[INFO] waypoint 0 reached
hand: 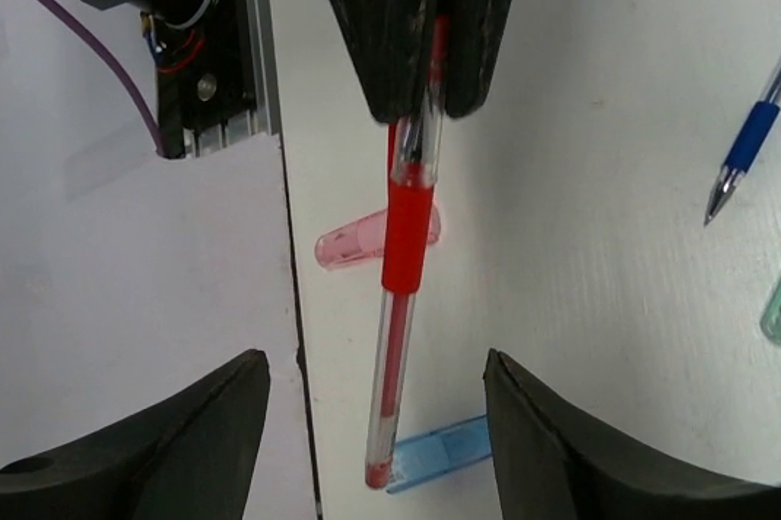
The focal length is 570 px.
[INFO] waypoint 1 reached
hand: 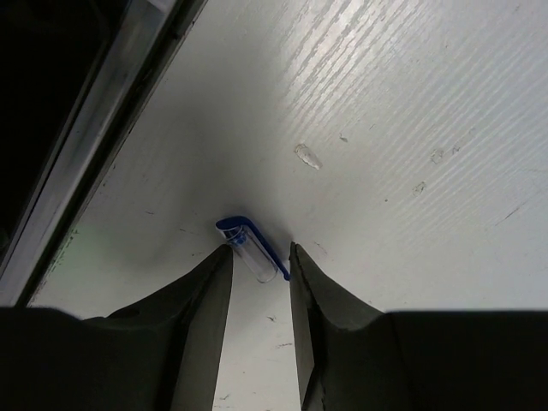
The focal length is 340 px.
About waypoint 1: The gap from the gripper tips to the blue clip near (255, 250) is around 5 millimeters.
